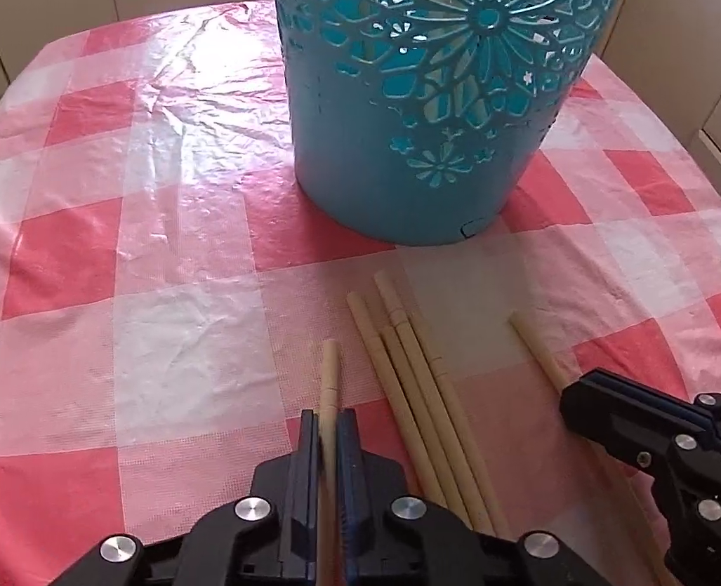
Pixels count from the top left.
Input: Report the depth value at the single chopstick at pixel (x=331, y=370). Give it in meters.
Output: I'd say 0.139 m.
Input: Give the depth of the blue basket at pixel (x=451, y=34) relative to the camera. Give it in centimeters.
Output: 9.1 cm or so.
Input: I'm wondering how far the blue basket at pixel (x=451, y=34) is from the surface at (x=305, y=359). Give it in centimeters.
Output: Approximately 10.7 cm.
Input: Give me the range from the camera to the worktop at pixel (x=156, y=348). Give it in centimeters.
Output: I'd estimate 13.5 cm.
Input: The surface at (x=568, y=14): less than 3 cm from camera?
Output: No.
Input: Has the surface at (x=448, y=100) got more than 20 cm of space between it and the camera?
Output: No.
